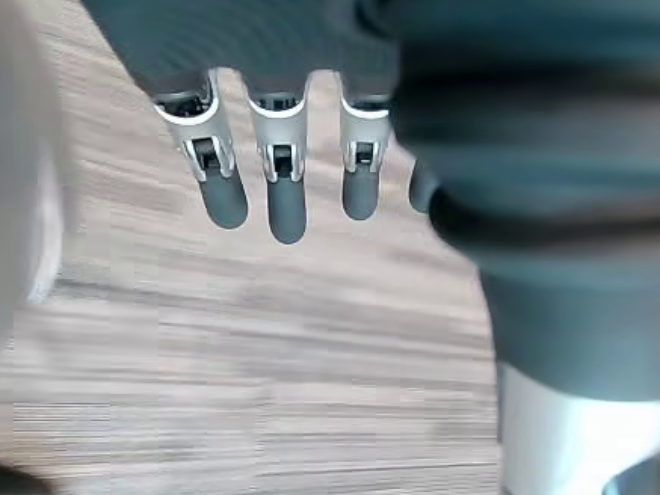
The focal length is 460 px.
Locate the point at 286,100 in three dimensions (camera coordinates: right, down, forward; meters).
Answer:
(-0.012, -0.039, 0.126)

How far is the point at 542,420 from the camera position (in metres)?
0.063

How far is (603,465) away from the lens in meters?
0.059

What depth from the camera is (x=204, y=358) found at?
0.542 meters

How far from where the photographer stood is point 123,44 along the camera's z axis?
0.081m

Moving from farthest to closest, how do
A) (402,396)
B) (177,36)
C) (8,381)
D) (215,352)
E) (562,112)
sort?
(402,396), (215,352), (8,381), (177,36), (562,112)

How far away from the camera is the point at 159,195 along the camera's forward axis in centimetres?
52.8

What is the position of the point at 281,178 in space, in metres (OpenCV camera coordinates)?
(-0.017, -0.024, 0.160)

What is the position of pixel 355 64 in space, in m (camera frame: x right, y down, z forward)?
(0.004, -0.031, 0.082)

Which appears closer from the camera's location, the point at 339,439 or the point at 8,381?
the point at 8,381

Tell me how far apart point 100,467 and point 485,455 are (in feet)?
2.005

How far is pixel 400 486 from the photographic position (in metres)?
0.680

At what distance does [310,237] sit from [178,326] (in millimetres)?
209

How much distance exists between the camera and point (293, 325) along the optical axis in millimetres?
604

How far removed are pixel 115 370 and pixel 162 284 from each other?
0.357 ft

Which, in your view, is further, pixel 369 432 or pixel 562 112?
pixel 369 432

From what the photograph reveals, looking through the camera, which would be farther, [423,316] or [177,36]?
[423,316]

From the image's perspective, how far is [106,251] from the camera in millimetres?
496

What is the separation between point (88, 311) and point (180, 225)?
139 millimetres

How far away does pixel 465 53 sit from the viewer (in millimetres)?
54

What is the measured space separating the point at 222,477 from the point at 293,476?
0.101 metres

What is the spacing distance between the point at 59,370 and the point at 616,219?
0.540 metres

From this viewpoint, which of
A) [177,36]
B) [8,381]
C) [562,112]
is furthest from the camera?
[8,381]
